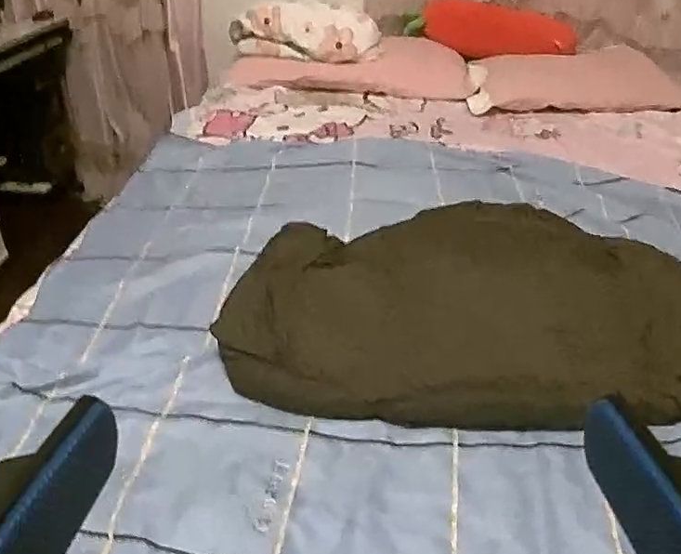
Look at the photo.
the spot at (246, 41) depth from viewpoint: 1525 millimeters
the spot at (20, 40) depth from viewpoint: 1516 millimeters
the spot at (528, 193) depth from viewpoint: 1006 millimeters
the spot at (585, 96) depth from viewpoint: 1397 millimeters
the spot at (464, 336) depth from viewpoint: 598 millimeters
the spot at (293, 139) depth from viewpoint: 1230 millimeters
